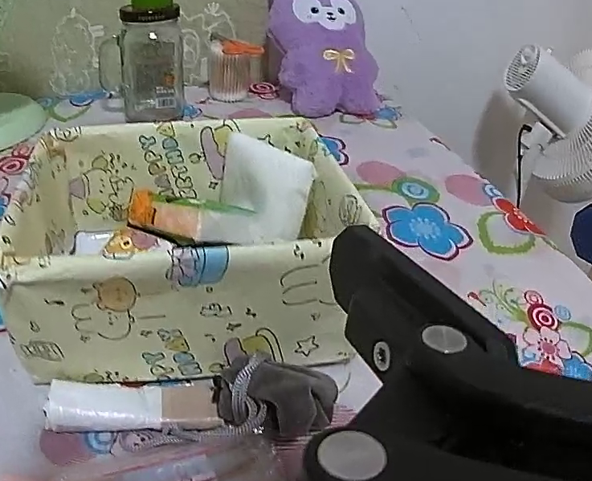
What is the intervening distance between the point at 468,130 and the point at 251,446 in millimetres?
834

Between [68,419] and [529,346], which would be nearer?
[68,419]

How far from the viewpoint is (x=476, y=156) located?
37.77 inches

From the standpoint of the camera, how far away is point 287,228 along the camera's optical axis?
0.317m

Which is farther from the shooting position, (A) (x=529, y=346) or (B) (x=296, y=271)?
(A) (x=529, y=346)

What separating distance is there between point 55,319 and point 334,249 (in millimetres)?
168

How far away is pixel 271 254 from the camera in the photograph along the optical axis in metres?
0.229

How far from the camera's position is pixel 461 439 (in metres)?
0.060

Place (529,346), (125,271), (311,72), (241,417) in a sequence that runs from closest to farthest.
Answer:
1. (125,271)
2. (241,417)
3. (529,346)
4. (311,72)

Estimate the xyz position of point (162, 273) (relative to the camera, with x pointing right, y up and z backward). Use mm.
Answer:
(-60, -16, -218)

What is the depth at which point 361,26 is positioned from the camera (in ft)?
2.055

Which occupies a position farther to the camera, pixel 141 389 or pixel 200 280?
pixel 141 389

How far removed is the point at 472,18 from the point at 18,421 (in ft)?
2.870

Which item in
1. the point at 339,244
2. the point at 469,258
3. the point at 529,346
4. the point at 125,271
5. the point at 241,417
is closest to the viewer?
the point at 339,244

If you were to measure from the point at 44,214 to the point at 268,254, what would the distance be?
0.149 metres

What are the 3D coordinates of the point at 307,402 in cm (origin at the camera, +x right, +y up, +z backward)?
(0.8, -7.7, -22.8)

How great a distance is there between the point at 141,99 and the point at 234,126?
0.803 feet

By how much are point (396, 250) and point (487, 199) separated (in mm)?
425

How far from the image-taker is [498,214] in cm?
46.2

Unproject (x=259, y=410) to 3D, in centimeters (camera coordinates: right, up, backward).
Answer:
(-1.5, -8.4, -23.3)

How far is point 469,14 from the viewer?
77.5 centimetres

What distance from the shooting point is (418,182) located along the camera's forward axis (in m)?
0.498

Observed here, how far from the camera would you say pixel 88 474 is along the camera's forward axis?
201mm
